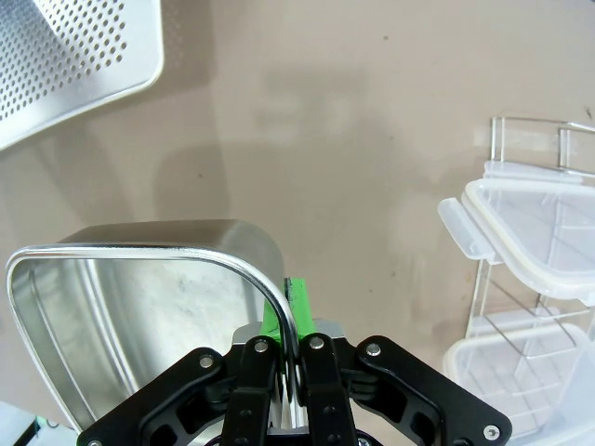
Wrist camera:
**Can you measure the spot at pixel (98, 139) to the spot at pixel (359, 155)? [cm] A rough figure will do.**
Approx. 25 centimeters

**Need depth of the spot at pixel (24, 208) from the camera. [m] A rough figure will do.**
Approx. 0.30 meters

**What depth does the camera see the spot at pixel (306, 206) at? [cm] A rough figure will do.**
Approx. 29 centimeters

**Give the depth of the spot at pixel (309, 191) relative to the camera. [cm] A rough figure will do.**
Approx. 29 centimeters

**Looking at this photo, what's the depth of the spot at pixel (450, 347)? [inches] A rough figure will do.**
Approx. 13 inches

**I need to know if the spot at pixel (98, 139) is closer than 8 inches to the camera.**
No

